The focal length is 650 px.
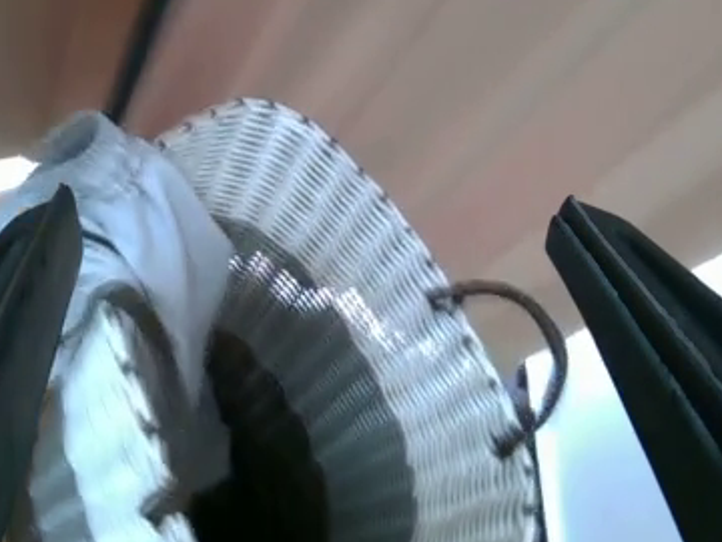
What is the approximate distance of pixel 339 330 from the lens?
0.672 metres

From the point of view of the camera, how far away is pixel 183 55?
0.736 m

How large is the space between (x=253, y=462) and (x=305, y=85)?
461mm

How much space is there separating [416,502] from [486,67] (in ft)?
1.668

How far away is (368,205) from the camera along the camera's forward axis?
0.602 m

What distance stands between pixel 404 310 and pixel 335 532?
0.870ft

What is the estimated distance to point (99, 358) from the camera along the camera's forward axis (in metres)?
0.358

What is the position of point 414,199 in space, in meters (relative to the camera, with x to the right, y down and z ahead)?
(0.077, -0.108, 1.007)

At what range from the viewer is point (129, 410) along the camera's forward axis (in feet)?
1.142

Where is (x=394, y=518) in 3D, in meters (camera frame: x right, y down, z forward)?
(0.029, 0.234, 0.633)

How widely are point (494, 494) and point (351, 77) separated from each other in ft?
1.642

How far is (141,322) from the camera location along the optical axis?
370 millimetres

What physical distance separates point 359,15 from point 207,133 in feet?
0.767

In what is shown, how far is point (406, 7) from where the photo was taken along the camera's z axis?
28.04 inches

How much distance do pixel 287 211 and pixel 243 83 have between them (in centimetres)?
22.6

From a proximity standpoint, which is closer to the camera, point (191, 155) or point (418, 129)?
point (191, 155)

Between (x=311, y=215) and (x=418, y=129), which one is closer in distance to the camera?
(x=311, y=215)

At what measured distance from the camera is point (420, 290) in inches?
23.52

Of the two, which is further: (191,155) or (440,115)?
(440,115)

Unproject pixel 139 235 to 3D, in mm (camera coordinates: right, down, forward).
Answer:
(-130, -20, 367)

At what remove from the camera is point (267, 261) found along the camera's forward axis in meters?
0.688
